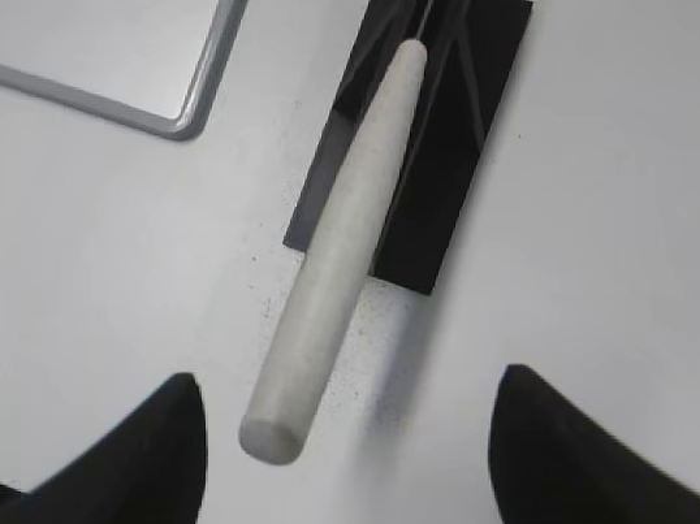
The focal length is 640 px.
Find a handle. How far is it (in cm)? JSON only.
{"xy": [323, 298], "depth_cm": 17.0}
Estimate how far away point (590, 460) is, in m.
0.086
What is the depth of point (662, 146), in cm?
31.7
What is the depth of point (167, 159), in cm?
32.6
